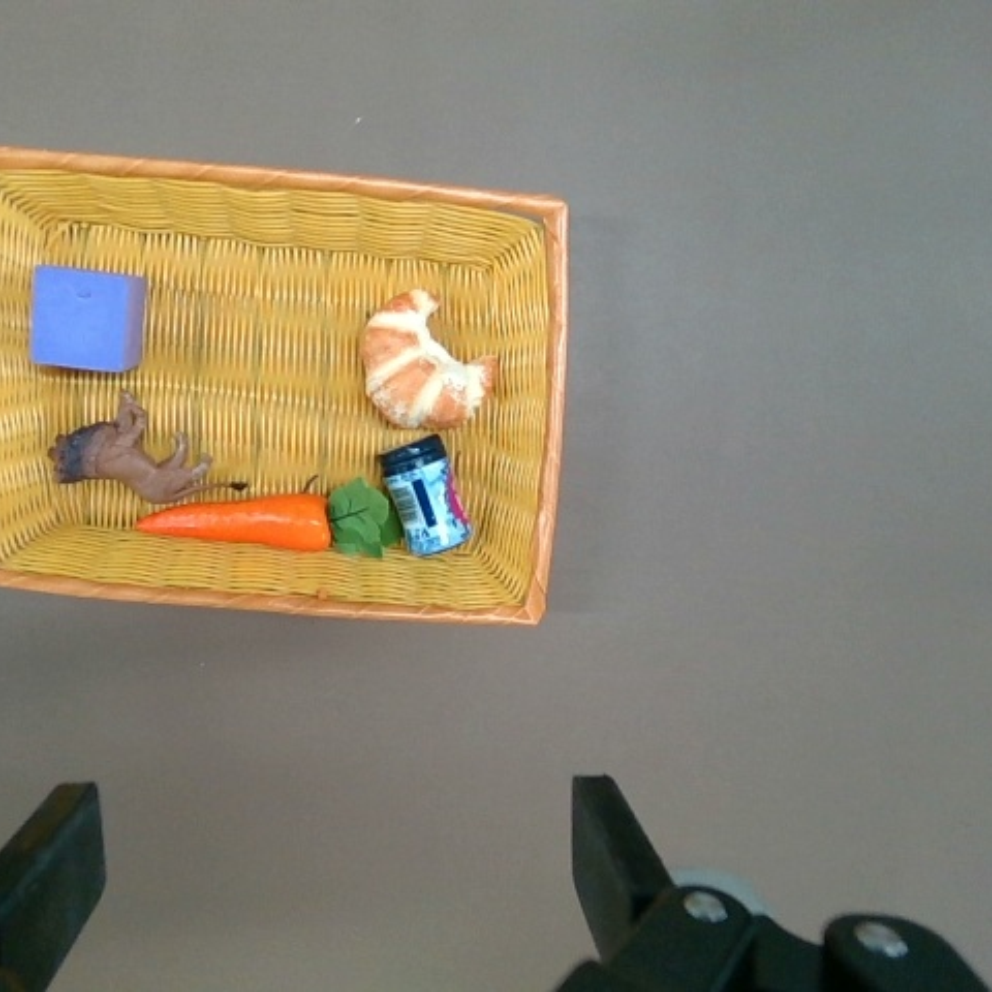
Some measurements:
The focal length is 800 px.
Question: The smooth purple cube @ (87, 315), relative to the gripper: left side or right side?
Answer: Left.

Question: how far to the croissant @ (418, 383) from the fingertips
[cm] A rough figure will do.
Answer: 41 centimeters.

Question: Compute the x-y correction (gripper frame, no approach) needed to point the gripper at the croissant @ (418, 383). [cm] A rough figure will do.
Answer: 3 centimeters right, 9 centimeters up.

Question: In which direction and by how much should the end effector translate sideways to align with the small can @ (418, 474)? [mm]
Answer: 32 millimeters right.

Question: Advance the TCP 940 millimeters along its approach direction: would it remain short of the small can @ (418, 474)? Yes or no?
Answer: No.

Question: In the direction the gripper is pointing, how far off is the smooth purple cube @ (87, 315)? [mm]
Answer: 368 millimeters.

